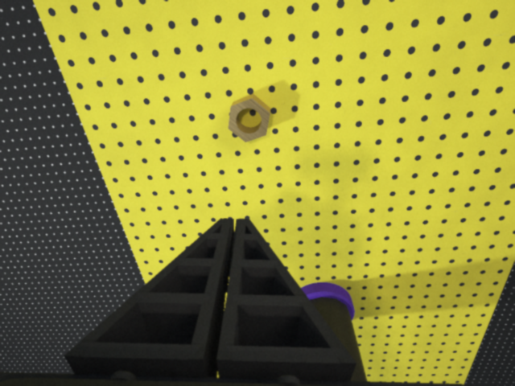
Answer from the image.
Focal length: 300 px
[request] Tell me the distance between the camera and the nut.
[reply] Roughly 303 millimeters.
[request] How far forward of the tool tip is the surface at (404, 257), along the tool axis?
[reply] 183 millimeters forward.
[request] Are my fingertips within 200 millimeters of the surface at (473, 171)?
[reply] no
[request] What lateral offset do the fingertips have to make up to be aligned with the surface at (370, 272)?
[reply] 160 millimeters to the right, more or less.
